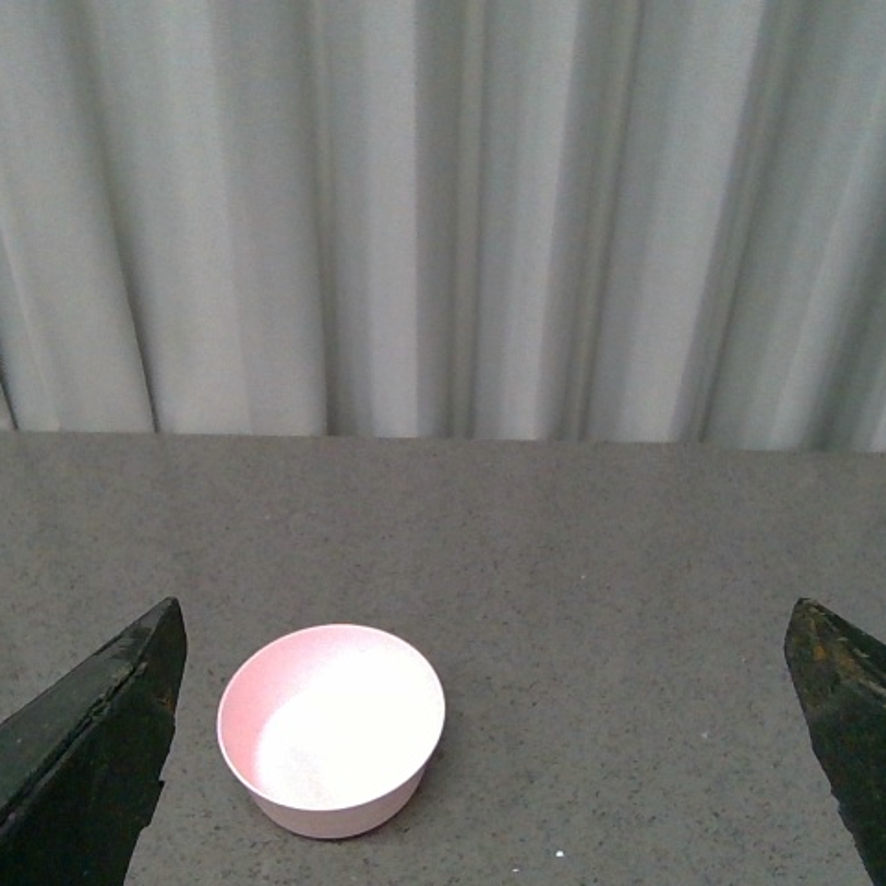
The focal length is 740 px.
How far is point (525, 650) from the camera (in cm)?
49.3
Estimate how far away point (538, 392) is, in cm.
73.4
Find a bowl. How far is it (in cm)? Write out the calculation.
Location: (331, 724)
Opposite edges: (256, 802), (412, 647)
Size in the image = sqrt((412 - 256)^2 + (802 - 647)^2) = 220 px
Actual size ≈ 12.3 cm
Distance = focal length * actual size / size in the image = 740 * 12.3 / 220 = 41.4 cm
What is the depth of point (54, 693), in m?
0.078
